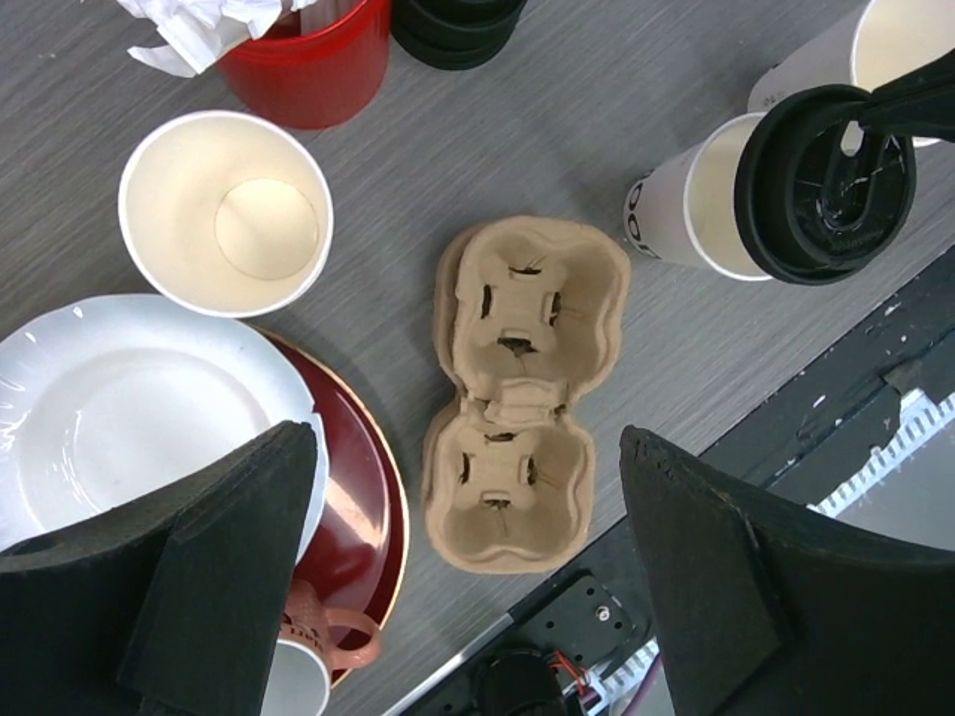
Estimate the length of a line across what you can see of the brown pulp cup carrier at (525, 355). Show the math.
True size ≈ 21.1 cm
Edges: (506, 572), (538, 218)
Size in pixels = √((538 - 506)² + (572 - 218)²) = 355 px
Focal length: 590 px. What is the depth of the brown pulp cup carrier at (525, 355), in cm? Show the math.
Distance from the camera = focal length · true size / size in pixels = 590 · 21.1 / 355 = 35.1 cm
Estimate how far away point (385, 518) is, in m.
0.411
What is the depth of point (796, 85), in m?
0.360
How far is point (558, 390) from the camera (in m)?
0.349
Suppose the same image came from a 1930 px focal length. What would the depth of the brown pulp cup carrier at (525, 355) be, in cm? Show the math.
Distance from the camera = focal length · true size / size in pixels = 1930 · 21.1 / 355 = 114.7 cm
